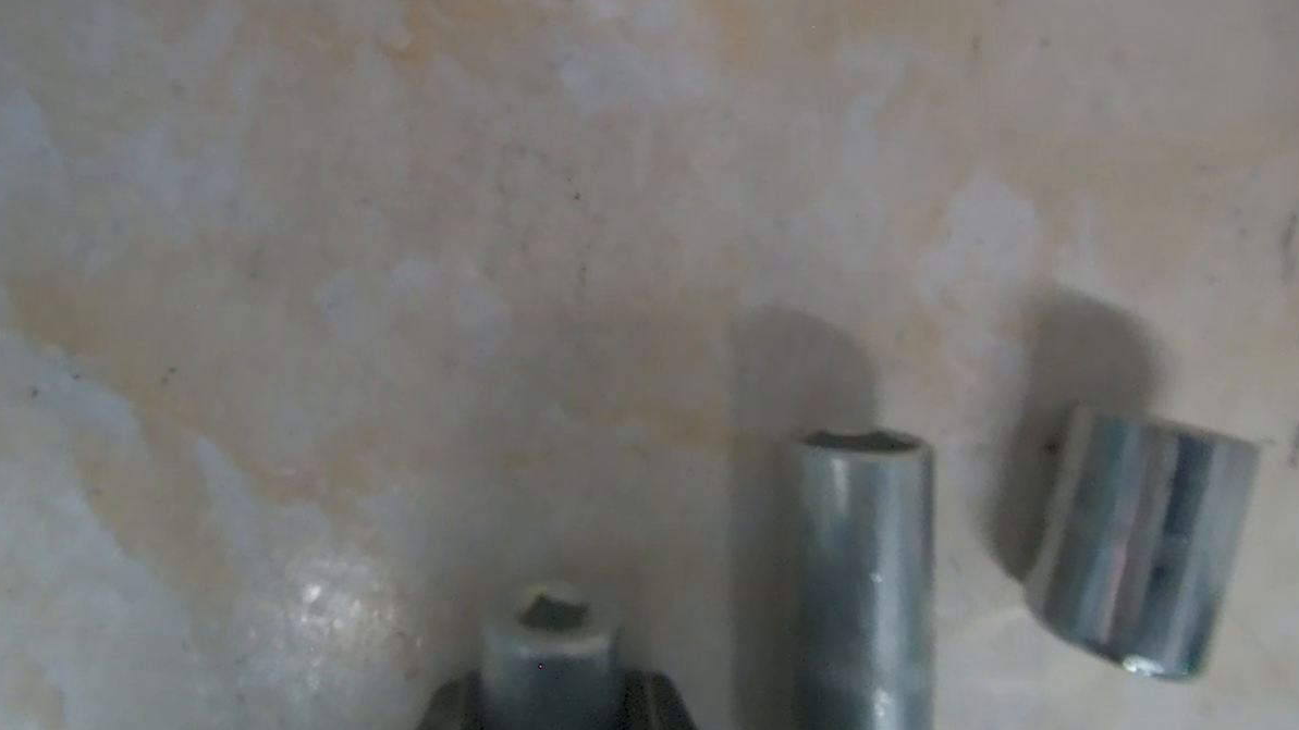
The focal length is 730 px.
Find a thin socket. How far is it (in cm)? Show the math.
Position in the image: (864, 479)
Opposite edges: (796, 666), (932, 667)
Apparent span = √((932 - 796)² + (667 - 666)²) = 136 px
True span ≈ 1.5 cm
Depth = focal length × true span / apparent span = 730 × 1.5 / 136 = 8.1 cm
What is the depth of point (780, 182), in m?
0.093
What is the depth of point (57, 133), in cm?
9.7
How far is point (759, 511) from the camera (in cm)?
9.5
